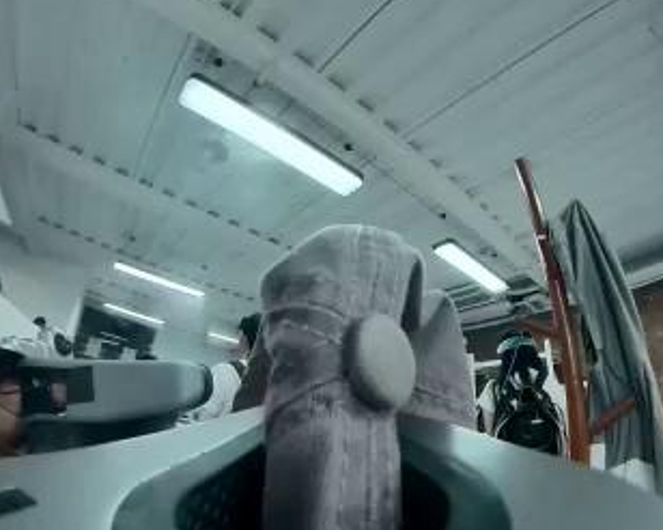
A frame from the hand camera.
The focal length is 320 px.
the wooden coat rack seen at (560, 302) depth from viewpoint ... 0.51 m
farther-by the surface at (61, 235) vs the surface at (315, 184) ... 1.25 m
estimated depth of the surface at (416, 70) ... 1.58 m
distance the surface at (61, 235) to the wooden coat rack seen at (560, 302) ... 5.40 m
deeper of the surface at (102, 117) and the surface at (78, 281) ... the surface at (78, 281)
sensor-to-surface at (562, 117) distance ... 1.70 m
